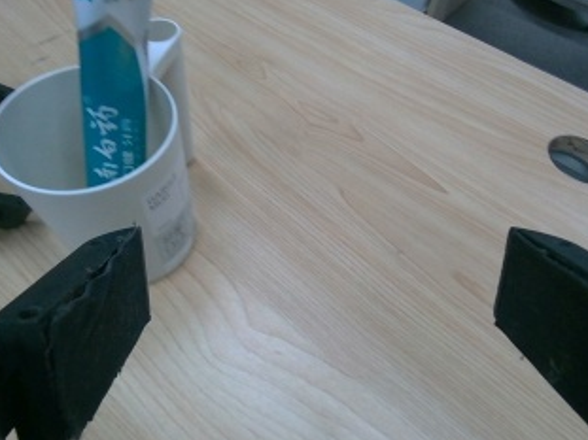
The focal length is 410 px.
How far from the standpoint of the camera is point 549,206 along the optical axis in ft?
0.945

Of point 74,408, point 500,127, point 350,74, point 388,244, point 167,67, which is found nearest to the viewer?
point 74,408

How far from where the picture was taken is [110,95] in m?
0.161

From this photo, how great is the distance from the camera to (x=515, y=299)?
8.9 centimetres

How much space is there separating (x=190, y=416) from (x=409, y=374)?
4.50 inches

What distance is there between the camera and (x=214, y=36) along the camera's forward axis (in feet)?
1.200

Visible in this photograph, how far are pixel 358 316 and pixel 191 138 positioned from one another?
15.8 cm

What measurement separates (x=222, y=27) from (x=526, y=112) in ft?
0.901

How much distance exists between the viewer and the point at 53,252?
0.795 ft

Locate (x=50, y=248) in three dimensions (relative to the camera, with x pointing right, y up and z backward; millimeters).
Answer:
(-147, -17, -243)

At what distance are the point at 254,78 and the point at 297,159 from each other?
3.70 inches

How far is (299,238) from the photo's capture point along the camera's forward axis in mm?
259

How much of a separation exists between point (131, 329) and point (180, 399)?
138 millimetres

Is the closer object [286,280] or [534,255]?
[534,255]

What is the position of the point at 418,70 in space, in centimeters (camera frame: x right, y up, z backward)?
(10.9, 13.1, -36.0)

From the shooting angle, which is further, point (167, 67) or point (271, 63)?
point (271, 63)

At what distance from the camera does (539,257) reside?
8.1 cm

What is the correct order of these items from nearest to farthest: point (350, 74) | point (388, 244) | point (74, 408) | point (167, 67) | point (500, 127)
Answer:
point (74, 408) → point (167, 67) → point (388, 244) → point (500, 127) → point (350, 74)

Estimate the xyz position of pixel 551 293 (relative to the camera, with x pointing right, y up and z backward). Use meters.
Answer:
(0.049, -0.014, -0.078)

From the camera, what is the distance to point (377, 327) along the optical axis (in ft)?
0.759

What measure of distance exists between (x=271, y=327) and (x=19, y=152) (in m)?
0.151

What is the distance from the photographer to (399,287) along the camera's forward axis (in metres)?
0.246

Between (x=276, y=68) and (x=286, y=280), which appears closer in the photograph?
(x=286, y=280)
